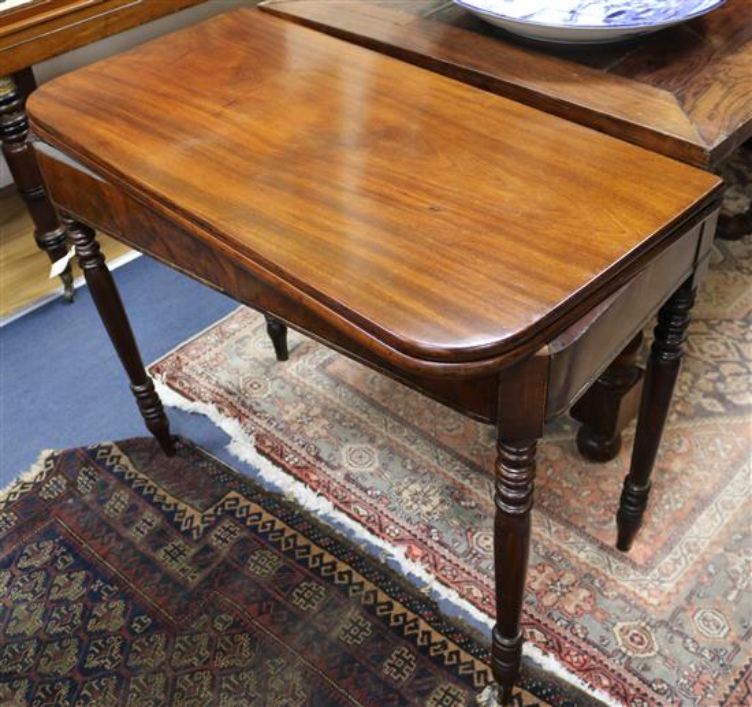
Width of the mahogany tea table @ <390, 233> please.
0.9m
